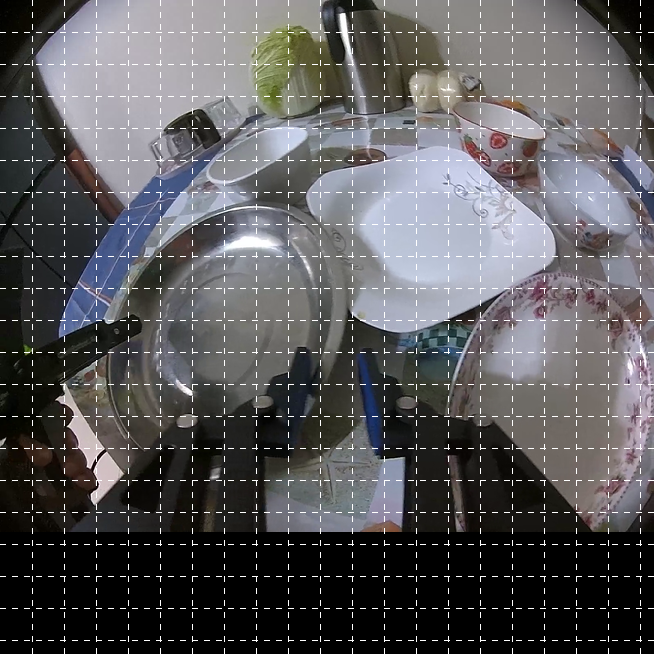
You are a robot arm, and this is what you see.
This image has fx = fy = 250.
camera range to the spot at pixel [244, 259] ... 8.6 inches
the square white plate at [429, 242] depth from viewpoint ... 7.2 inches
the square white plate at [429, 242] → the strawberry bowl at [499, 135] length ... 5.5 inches
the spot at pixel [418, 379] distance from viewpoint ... 5.4 inches
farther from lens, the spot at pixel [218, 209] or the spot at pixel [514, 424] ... The spot at pixel [218, 209]
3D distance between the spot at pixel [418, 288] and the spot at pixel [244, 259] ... 6.0 inches
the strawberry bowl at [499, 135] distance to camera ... 6.6 inches
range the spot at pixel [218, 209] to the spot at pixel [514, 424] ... 11.7 inches
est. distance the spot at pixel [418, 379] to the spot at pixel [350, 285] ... 2.8 inches
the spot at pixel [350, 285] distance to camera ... 6.0 inches
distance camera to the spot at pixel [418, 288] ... 6.4 inches
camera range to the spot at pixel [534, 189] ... 7.7 inches
